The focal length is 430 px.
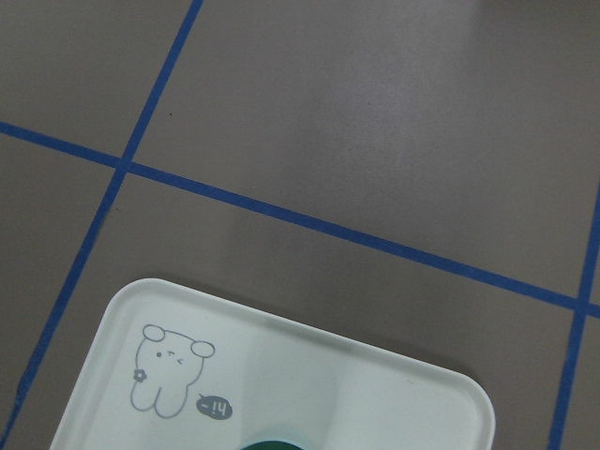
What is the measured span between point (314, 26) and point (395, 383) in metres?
0.33

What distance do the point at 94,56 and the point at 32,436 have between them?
327mm

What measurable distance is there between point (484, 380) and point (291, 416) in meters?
0.15

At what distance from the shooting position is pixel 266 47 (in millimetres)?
405

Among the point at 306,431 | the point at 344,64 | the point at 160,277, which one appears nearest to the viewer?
the point at 306,431

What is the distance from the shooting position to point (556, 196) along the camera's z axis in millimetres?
373

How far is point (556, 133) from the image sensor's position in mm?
386

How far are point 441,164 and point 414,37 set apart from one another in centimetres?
12.8

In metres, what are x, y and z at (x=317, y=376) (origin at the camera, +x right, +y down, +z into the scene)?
(0.013, 0.120, 0.338)

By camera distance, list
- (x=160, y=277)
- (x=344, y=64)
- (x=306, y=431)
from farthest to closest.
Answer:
(x=344, y=64)
(x=160, y=277)
(x=306, y=431)

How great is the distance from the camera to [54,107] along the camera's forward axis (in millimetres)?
390

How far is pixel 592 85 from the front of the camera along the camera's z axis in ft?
1.30

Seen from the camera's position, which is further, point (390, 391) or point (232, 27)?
point (232, 27)

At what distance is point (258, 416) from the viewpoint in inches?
13.07

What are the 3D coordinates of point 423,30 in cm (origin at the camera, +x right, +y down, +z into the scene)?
(11.6, -18.3, 40.9)

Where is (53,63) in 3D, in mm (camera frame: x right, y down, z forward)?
(-229, -149, 400)

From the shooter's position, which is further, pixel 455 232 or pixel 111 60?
pixel 111 60

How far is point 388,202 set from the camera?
0.37 m

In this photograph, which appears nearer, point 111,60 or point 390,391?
point 390,391

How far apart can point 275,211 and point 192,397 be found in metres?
0.16

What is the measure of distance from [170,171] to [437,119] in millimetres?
242

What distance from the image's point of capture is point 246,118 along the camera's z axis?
1.274 ft

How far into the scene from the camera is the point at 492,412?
33.0cm
